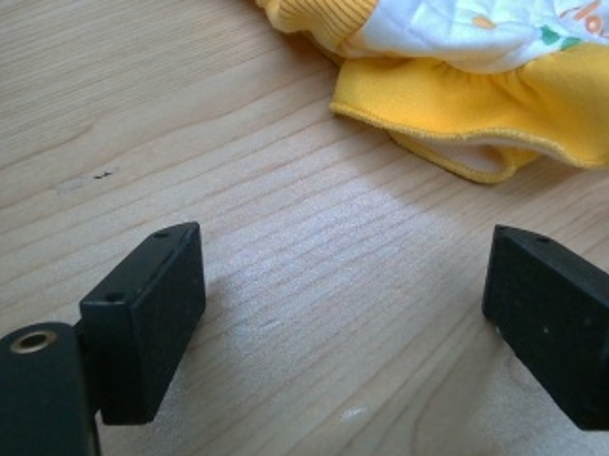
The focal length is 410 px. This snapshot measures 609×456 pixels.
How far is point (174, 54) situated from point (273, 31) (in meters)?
0.038

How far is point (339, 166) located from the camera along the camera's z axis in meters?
0.125

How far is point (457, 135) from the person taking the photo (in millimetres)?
111

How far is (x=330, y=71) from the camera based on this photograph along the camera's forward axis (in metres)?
0.146

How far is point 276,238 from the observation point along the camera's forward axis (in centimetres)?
11.3

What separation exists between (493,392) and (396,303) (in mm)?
29

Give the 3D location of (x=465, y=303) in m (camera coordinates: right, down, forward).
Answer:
(0.041, 0.019, 0.105)

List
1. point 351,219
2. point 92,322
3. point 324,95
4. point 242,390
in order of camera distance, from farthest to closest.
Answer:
point 324,95 > point 351,219 > point 242,390 > point 92,322

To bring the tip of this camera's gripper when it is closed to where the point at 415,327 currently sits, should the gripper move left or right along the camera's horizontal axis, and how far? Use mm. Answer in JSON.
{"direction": "right", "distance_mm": 18}

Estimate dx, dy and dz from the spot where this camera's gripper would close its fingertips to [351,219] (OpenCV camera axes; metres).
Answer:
(0.003, -0.010, 0.003)

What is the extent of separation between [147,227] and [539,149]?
106mm

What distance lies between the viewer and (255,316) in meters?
0.103

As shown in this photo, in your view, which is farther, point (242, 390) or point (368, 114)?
point (368, 114)

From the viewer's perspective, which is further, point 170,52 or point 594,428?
point 170,52

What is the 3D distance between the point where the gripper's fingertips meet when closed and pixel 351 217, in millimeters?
11

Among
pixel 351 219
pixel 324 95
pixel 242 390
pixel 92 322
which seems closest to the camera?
pixel 92 322

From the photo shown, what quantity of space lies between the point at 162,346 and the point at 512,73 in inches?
4.38

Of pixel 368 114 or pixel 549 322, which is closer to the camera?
pixel 549 322

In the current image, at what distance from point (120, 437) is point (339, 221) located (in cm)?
7.3

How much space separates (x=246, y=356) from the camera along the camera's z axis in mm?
98

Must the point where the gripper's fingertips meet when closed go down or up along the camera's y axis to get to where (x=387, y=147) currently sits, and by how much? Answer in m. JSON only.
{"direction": "up", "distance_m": 0.033}

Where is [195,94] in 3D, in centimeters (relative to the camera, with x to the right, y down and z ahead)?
(-3.7, -4.6, 14.0)

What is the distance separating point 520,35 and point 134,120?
0.117 meters

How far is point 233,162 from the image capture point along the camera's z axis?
0.126m

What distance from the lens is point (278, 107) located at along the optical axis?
13.7cm

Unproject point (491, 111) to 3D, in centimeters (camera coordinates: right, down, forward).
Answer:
(5.3, -3.3, 11.6)

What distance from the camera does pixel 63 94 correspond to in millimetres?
140
